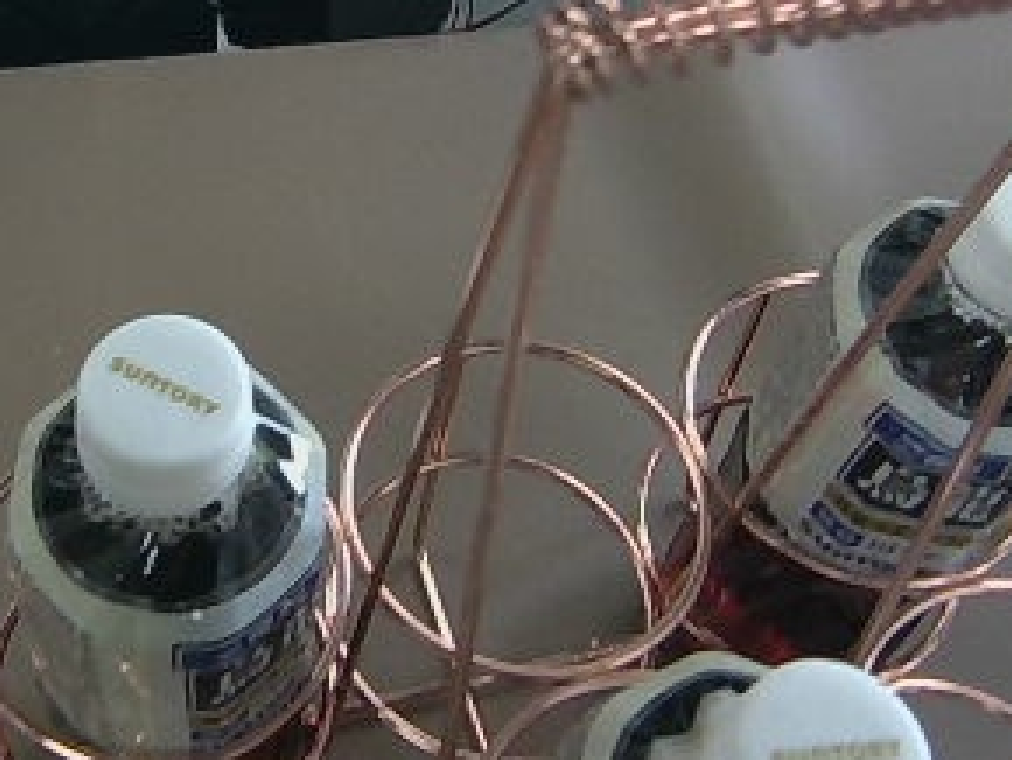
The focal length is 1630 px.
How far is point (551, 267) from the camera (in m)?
0.557
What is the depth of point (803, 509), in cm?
37.3
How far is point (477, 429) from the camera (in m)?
0.514
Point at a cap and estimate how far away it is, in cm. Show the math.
Pixel: (166, 422)
Edge pixels: (162, 316), (162, 516)
Size in the image = 516 - 316 = 200 px
Actual size ≈ 3.3 cm
Depth = focal length · actual size / size in the image = 1630 · 3.3 / 200 = 26.9 cm
